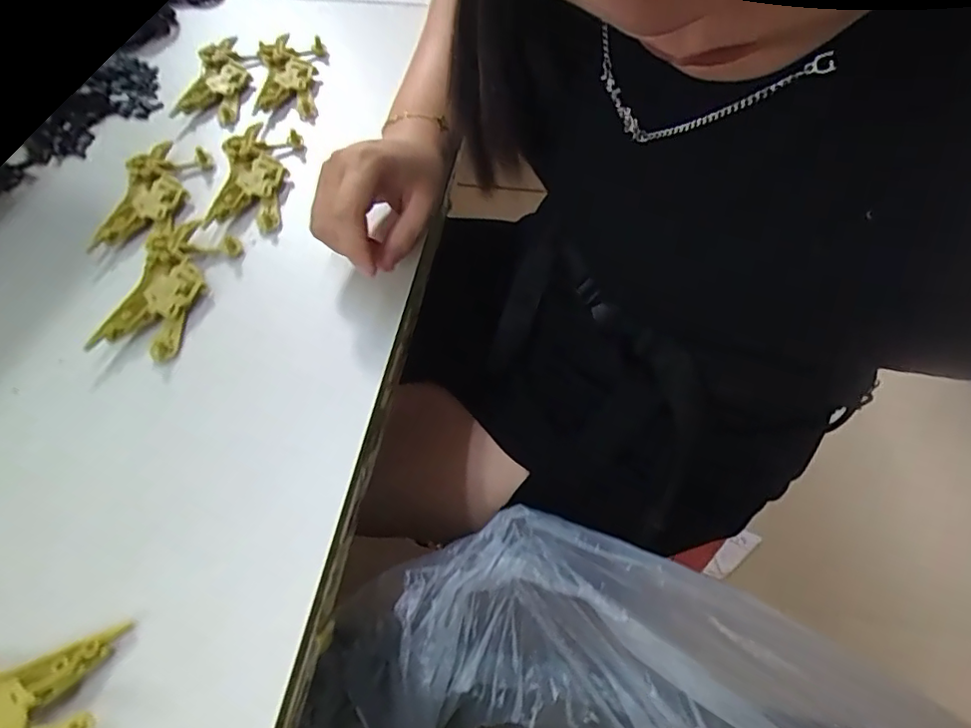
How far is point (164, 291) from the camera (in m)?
0.36
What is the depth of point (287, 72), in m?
0.46
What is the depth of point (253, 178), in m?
0.40
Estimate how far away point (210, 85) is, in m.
0.46
